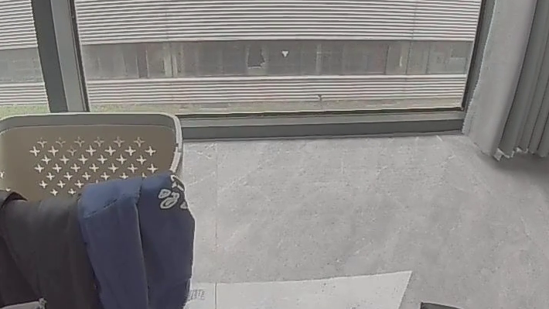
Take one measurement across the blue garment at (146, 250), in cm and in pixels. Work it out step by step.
Physical span ≈ 14.2 cm
Edges: (91, 265), (192, 238)
Span in pixels = √((192 − 91)² + (265 − 238)²) = 105 px
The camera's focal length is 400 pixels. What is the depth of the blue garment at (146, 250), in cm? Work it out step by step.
Distance from the camera = focal length × physical span ÷ span in pixels = 400 × 14.2 ÷ 105 = 54.1 cm
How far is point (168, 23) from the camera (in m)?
1.300
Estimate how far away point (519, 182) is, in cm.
106.9
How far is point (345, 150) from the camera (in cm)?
129.8
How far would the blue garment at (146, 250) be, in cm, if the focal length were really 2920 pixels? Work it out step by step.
Distance from the camera = focal length × physical span ÷ span in pixels = 2920 × 14.2 ÷ 105 = 394.9 cm
